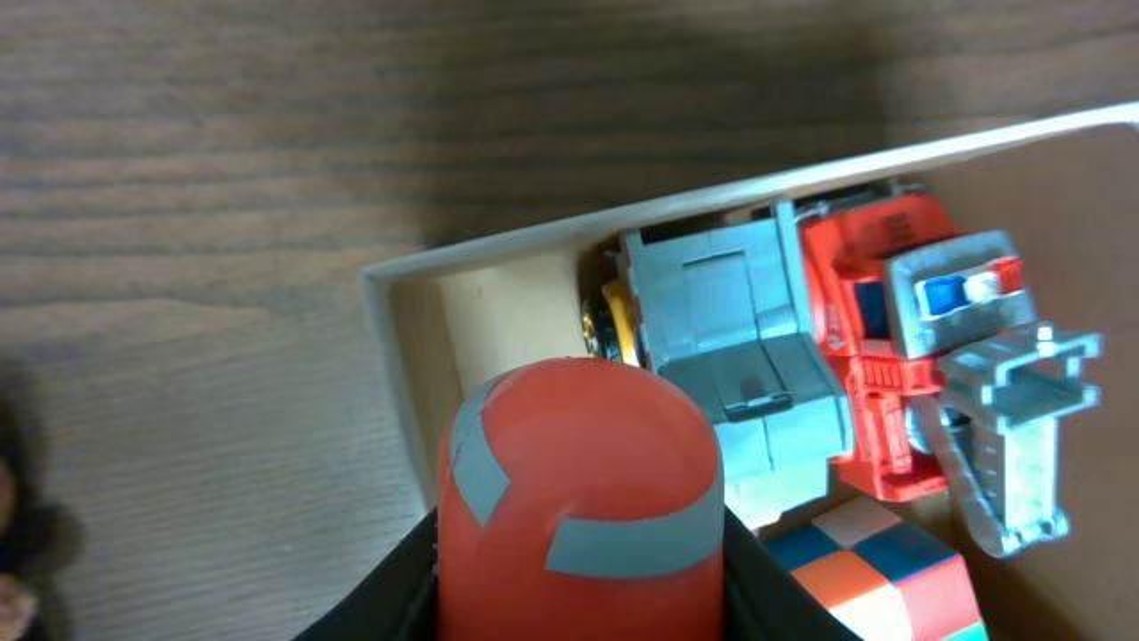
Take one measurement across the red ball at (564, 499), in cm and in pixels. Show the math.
Physical size ~ 3.6 cm
Edge pixels: (440, 499), (721, 499)
Size in pixels = 721 - 440 = 281 px
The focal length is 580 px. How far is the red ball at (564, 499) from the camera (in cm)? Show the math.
Depth = focal length * physical size / size in pixels = 580 * 3.6 / 281 = 7.4 cm
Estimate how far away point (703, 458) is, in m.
0.076
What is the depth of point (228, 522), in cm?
20.7
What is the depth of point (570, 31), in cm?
21.0
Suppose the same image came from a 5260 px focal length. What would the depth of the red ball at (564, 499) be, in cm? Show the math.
Depth = focal length * physical size / size in pixels = 5260 * 3.6 / 281 = 67.4 cm
